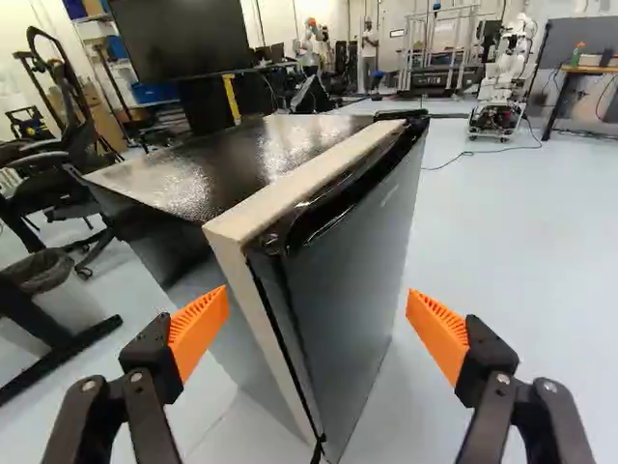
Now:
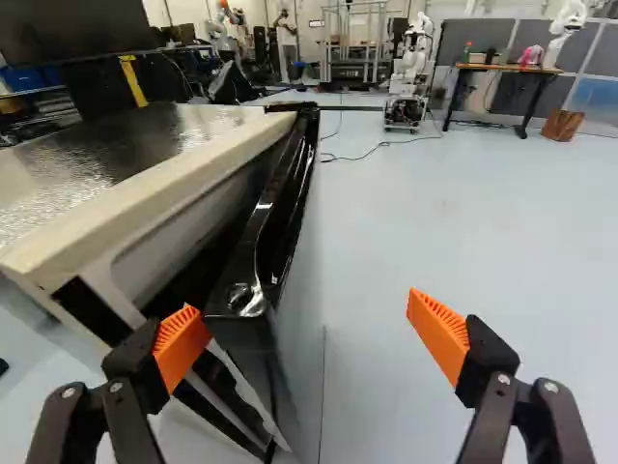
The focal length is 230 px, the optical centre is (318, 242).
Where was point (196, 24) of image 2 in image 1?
[285, 43]
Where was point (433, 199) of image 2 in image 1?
[527, 217]
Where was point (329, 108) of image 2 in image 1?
hidden
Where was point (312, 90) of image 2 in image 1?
[388, 99]
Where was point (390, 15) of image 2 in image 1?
[482, 19]
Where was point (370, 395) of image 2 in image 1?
[439, 421]
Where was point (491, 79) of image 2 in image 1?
[607, 84]
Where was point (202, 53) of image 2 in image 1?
[288, 70]
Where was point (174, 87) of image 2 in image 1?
[263, 101]
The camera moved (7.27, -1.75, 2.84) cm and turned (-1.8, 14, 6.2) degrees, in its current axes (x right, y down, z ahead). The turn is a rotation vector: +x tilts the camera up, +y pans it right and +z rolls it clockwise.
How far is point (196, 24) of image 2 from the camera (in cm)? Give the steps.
Match in image 1: (285, 43)
Lens distortion: too large to triangulate
Depth ≈ 524.7 cm
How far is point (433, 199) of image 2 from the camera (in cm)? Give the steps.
Match in image 1: (527, 217)
Lens distortion: small
Without the rotation = (527, 217) rotated by (1.8, -14, -6.2) degrees = (439, 198)
Parallax in x = 439 − 433 = 6 px, too small to triangulate
Depth ≈ 170.5 cm
